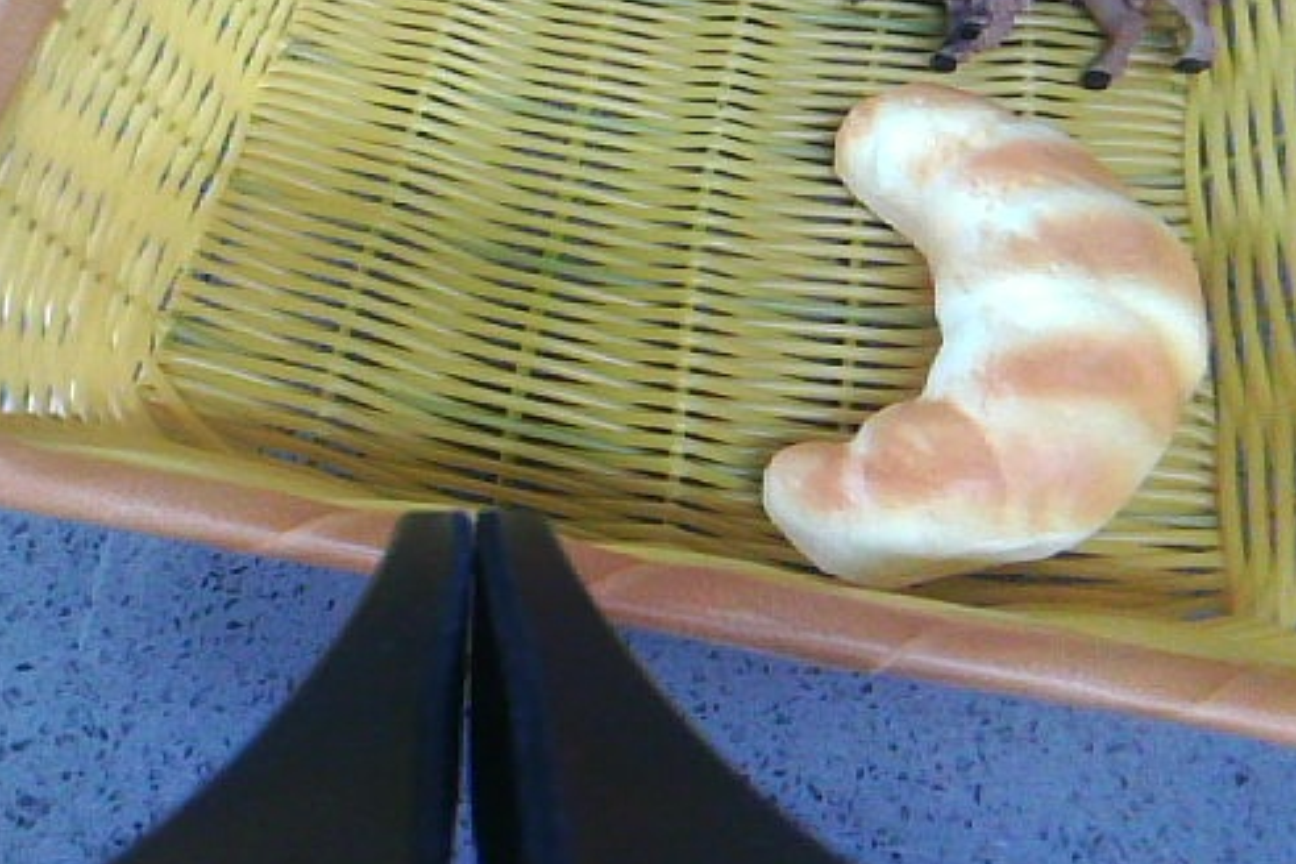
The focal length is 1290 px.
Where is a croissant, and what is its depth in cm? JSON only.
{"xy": [1018, 333], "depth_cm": 24.6}
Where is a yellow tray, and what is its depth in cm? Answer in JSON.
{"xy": [56, 164], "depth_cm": 24.6}
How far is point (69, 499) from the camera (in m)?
0.204
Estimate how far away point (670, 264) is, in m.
0.291
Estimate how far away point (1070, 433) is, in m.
0.236
